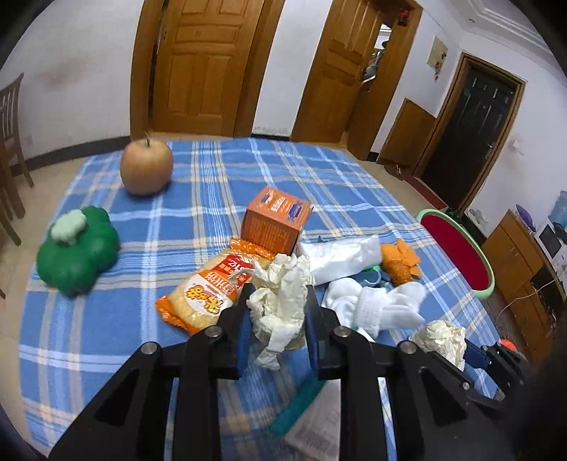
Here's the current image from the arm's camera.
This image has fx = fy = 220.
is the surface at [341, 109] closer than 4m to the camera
Yep
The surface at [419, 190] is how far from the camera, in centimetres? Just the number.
210.4
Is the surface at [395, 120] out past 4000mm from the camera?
Nope
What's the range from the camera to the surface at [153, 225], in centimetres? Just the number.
19.1
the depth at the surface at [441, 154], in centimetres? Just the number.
215.6
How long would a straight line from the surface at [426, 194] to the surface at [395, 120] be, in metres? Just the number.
0.925
